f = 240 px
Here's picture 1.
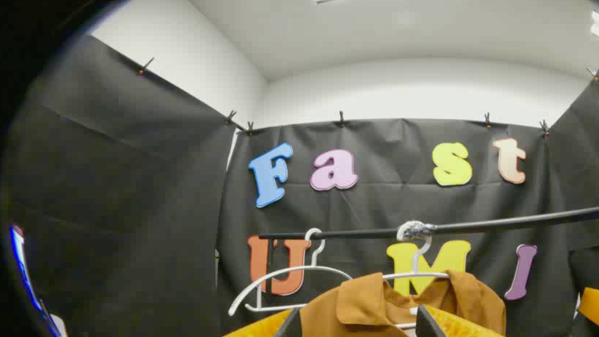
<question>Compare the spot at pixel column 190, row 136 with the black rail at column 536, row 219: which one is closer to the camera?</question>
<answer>the black rail at column 536, row 219</answer>
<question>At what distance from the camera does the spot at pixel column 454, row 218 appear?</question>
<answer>67.4 centimeters</answer>
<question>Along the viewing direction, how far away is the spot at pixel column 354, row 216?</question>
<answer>85.3 centimeters</answer>
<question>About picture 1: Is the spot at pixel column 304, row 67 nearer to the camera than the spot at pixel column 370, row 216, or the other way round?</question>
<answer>the spot at pixel column 370, row 216</answer>
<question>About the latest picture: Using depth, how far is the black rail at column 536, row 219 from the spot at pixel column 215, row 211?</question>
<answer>111.8 centimeters</answer>
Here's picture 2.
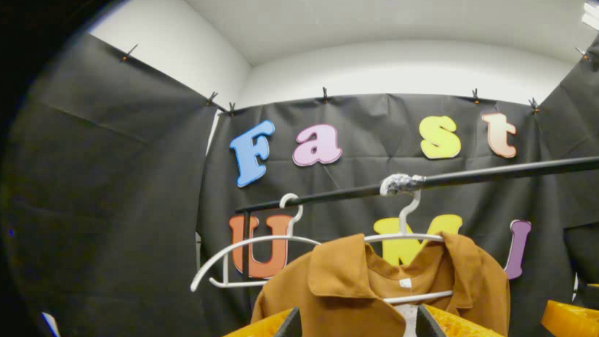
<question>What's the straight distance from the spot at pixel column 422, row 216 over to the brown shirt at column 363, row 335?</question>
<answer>59.4 centimeters</answer>
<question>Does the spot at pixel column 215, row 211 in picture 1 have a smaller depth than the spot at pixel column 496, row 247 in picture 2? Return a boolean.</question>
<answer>false</answer>
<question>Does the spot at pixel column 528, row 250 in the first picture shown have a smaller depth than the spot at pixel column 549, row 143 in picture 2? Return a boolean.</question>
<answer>true</answer>
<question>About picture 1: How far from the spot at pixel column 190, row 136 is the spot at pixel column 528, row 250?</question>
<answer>157.5 centimeters</answer>
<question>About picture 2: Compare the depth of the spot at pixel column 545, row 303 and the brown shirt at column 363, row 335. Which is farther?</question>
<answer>the spot at pixel column 545, row 303</answer>
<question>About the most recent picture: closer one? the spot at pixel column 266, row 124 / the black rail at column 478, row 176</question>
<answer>the black rail at column 478, row 176</answer>
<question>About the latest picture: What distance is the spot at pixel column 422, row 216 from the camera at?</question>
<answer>66.3 centimeters</answer>
